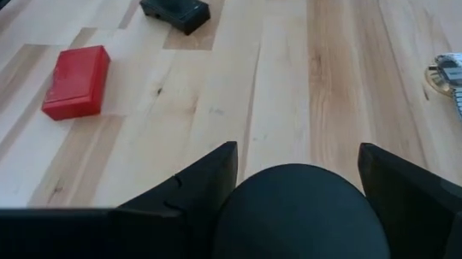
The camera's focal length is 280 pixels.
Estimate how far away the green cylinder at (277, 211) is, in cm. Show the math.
True size ≈ 4.0 cm
Endpoints: (222, 211), (374, 211)
Size in the image = 374 - 222 = 152 px
Distance = focal length · true size / size in the image = 280 · 4.0 / 152 = 7.4 cm
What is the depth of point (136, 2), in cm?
29.5
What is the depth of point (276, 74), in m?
0.234
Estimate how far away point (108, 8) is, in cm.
28.9
